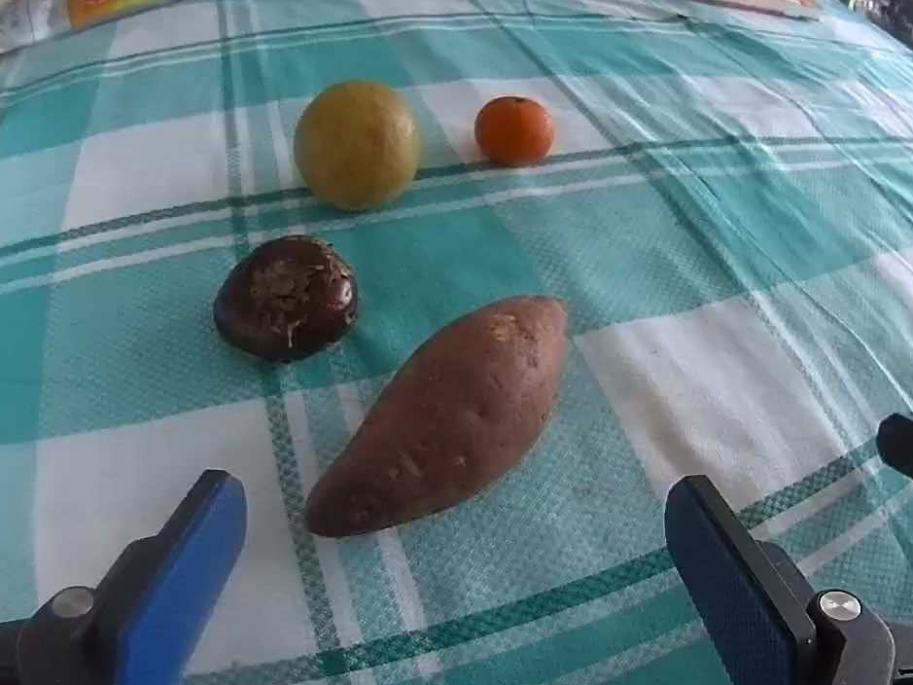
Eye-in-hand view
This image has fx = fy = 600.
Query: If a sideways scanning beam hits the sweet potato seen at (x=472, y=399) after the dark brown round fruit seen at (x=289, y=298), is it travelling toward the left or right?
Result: right
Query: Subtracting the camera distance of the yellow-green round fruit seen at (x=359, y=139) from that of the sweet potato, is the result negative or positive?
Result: negative
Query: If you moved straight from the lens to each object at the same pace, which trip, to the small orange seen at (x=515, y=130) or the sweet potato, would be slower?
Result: the small orange
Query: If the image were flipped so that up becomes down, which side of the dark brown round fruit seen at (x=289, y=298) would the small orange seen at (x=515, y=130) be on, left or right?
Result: right
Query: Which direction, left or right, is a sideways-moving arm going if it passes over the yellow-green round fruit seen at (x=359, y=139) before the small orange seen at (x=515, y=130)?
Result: right
